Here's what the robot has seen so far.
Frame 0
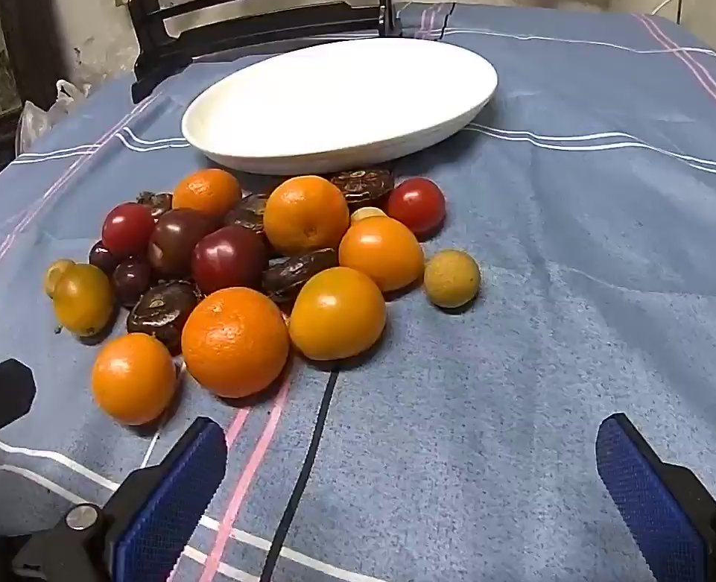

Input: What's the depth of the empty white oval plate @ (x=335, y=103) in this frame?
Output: 38.4cm.
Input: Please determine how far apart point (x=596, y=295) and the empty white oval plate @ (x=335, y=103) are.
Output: 28.9cm.
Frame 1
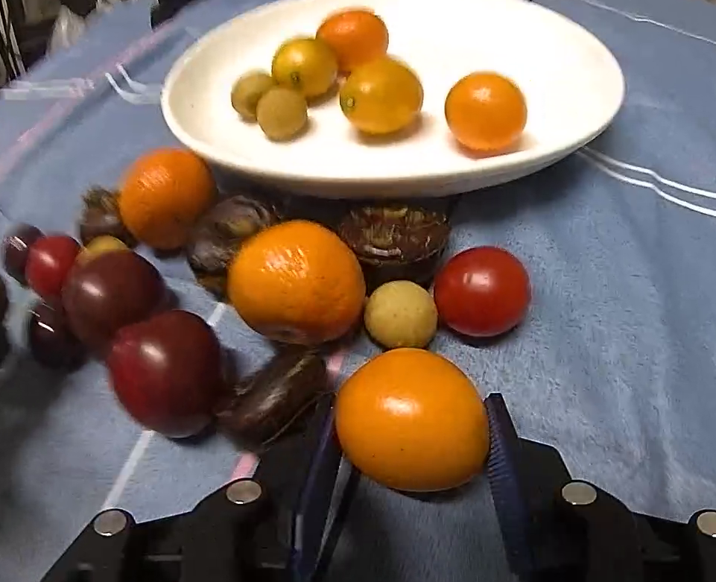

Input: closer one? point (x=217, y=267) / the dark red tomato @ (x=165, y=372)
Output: The dark red tomato @ (x=165, y=372).
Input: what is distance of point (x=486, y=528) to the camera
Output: 11.3cm.
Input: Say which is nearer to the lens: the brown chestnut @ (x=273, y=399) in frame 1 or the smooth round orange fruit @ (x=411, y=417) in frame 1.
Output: The smooth round orange fruit.
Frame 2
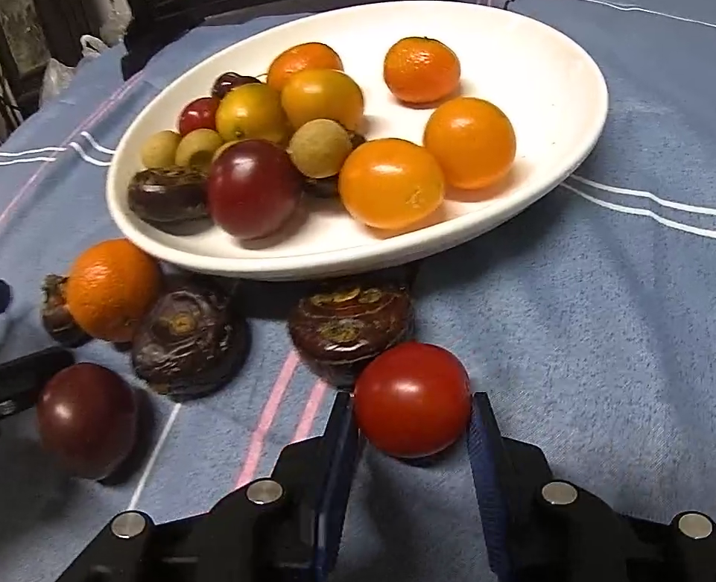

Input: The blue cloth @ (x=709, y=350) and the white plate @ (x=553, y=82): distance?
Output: 15.5cm.
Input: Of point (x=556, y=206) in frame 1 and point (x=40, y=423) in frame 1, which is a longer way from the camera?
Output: Point (x=556, y=206) in frame 1.
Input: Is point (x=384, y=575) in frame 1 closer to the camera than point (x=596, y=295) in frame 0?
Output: Yes.
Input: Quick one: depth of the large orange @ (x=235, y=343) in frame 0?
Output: 16.9cm.
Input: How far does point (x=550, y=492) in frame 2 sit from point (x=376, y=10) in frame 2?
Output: 32.1cm.
